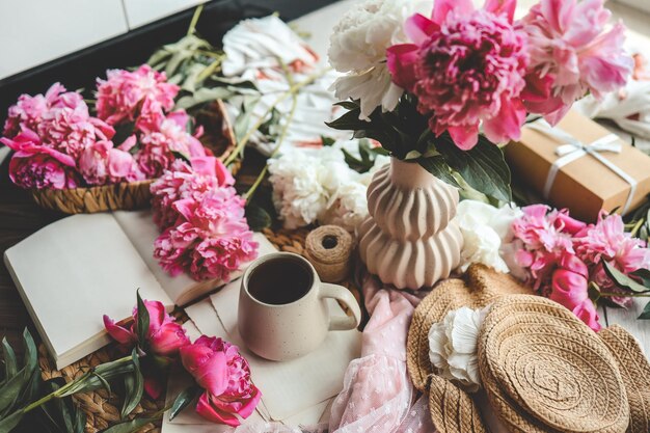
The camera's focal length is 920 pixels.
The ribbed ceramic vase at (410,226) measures 14.2 cm across.
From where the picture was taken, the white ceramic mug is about 92.9 cm away.
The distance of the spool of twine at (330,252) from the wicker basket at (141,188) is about 25.4 cm.
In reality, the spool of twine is 5.5 cm wide.
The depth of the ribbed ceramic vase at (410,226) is 99.6 cm.
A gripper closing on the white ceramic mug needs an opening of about 11.1 cm.
